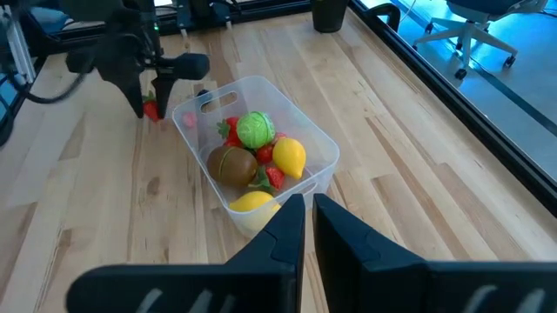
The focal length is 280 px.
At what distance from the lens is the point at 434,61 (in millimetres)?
2010

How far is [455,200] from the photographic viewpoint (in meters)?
0.360

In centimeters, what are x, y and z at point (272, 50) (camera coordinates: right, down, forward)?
(-2.4, -22.5, 60.5)

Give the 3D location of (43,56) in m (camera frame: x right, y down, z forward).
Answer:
(-0.541, -0.225, 0.631)

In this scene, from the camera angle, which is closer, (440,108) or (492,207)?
(492,207)

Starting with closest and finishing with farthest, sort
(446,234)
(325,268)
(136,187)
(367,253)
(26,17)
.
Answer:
1. (367,253)
2. (325,268)
3. (446,234)
4. (136,187)
5. (26,17)

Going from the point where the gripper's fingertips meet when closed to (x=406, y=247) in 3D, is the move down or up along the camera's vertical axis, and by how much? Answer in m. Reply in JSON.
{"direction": "down", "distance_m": 0.087}

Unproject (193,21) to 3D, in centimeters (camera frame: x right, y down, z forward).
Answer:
(-21.3, -31.7, 66.2)

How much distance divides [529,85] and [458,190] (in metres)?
2.019

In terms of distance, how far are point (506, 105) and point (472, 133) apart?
1.650 metres

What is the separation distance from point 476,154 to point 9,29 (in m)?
0.862

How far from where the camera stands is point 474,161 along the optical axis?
0.397 meters

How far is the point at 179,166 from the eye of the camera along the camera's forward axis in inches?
16.29

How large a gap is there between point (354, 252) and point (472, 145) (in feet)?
1.445

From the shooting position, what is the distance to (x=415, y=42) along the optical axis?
2.144 meters

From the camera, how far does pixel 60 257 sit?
13.08 inches

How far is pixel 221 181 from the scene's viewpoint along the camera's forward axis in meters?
0.356

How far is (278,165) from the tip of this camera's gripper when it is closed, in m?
0.232

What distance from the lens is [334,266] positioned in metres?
0.076

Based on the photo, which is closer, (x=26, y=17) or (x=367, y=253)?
(x=367, y=253)

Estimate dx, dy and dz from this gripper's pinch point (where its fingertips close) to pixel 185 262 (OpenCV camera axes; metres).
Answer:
(-0.124, 0.104, 0.215)

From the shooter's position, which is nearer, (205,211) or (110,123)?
(205,211)

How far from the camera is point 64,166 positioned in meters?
0.423

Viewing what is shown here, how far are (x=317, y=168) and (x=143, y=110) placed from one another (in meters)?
0.282

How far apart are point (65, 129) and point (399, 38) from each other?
0.652 meters

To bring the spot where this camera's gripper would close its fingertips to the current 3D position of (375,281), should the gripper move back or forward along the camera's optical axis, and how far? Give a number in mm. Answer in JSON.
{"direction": "back", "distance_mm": 58}

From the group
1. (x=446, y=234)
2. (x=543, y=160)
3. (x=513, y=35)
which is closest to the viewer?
(x=446, y=234)
